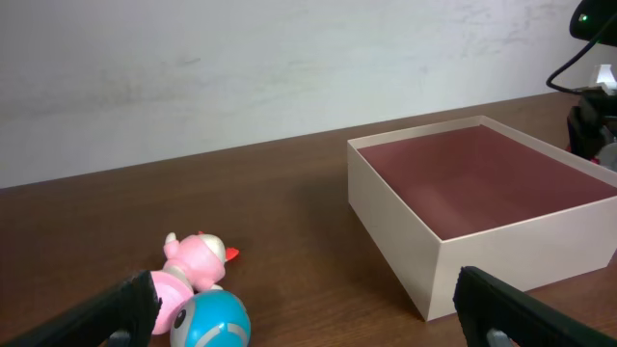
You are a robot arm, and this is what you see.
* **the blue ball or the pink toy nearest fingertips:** the blue ball
